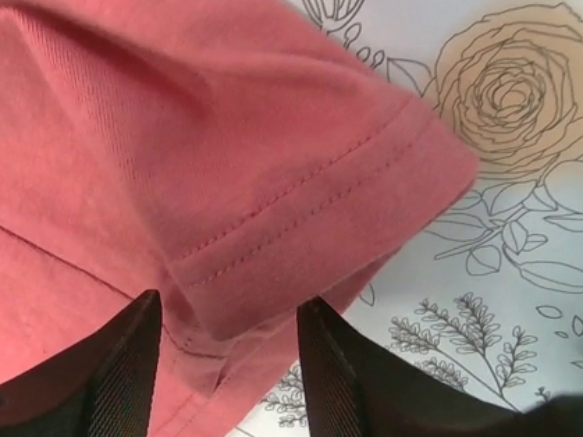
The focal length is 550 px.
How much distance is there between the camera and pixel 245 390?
0.179m

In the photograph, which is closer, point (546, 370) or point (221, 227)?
point (221, 227)

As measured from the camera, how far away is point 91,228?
15.3cm

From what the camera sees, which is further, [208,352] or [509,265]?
[208,352]

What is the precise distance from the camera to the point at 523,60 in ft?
0.392

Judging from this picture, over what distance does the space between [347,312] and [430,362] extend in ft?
0.097

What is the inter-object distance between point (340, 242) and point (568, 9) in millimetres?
64

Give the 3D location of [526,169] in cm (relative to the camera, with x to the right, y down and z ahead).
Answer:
(5.3, -1.1, 13.1)

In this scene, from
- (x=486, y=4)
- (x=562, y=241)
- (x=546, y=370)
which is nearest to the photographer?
(x=486, y=4)

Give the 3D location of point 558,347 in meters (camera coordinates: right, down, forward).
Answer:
(0.072, 0.035, 0.156)

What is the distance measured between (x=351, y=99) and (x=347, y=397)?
62mm

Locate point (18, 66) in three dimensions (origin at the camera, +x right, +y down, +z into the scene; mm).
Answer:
(-66, -37, 127)

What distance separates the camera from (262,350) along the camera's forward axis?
169 millimetres

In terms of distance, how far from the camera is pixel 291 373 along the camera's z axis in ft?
0.573

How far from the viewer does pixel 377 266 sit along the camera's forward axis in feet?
0.487

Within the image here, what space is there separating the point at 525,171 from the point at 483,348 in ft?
0.180

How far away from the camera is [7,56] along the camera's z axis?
0.126m

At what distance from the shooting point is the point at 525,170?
131 millimetres

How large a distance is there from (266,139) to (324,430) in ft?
0.201

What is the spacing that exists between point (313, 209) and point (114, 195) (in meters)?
0.059

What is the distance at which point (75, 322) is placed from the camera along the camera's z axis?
0.174 m

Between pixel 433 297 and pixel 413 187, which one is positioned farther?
pixel 433 297

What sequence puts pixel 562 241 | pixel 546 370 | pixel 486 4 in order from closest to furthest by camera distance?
pixel 486 4 → pixel 562 241 → pixel 546 370
